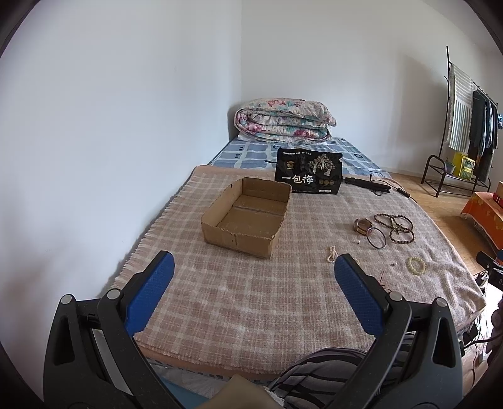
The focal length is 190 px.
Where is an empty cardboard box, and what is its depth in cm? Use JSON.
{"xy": [248, 214], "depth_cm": 54.0}
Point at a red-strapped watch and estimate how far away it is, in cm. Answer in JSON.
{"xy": [362, 226], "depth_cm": 48.1}
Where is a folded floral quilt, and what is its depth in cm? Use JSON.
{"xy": [284, 121], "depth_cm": 129.4}
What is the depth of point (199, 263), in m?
0.384
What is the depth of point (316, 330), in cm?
25.2
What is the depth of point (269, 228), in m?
0.484
